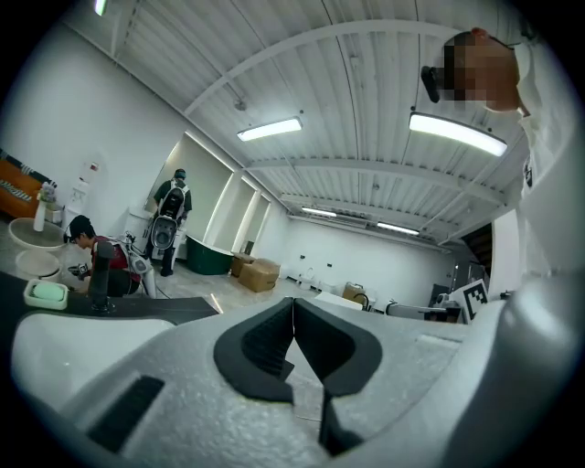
> how far away is pixel (354, 287) from the camera in this shot
about 385 cm
> Depth comparison between pixel (176, 271) and pixel (395, 277): which is farther?
pixel (395, 277)
> Estimate how far from the lens pixel (401, 264) is.
about 373 cm
